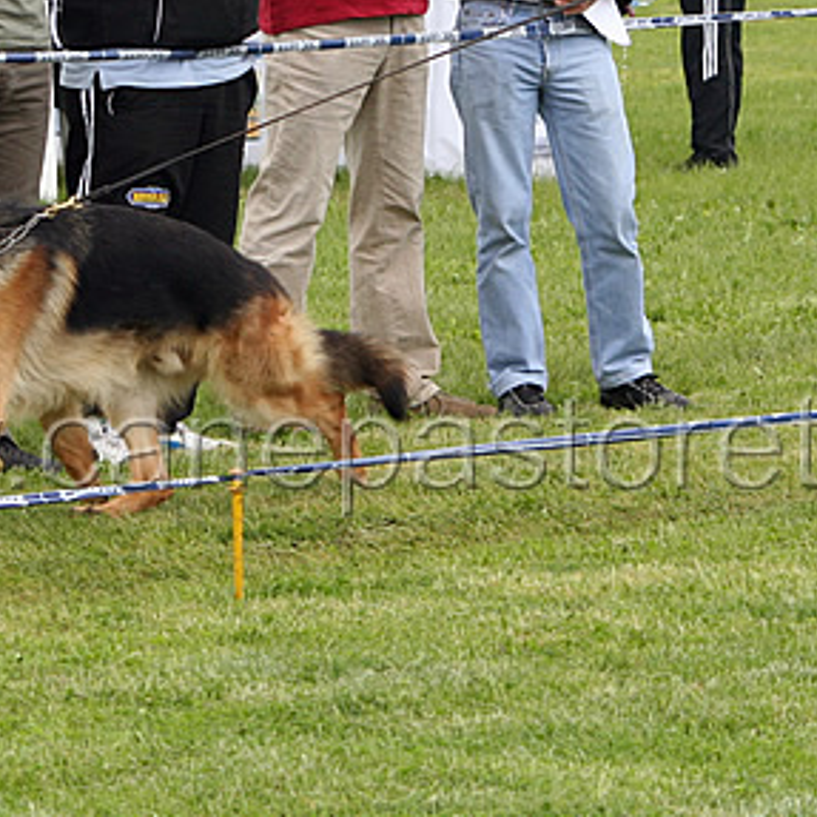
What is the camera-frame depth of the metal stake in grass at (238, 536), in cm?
974.2
